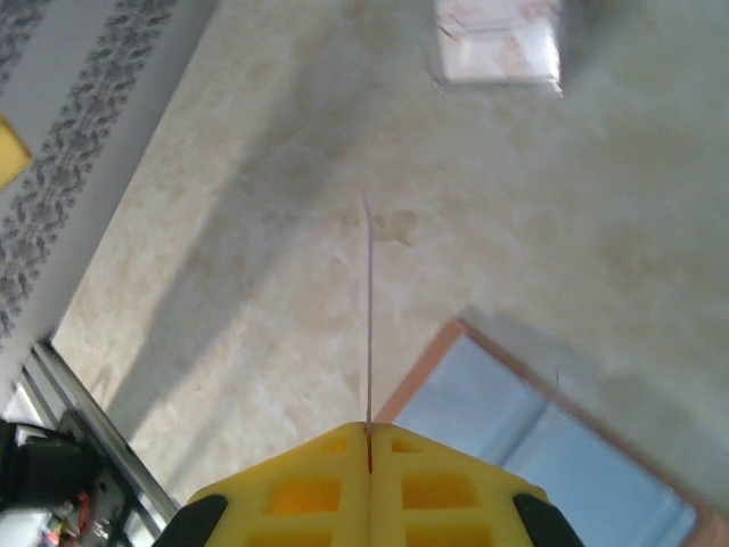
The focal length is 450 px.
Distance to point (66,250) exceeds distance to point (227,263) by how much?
23.6 cm

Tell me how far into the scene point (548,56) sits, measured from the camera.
27.8 cm

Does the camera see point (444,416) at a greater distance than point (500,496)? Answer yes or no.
yes

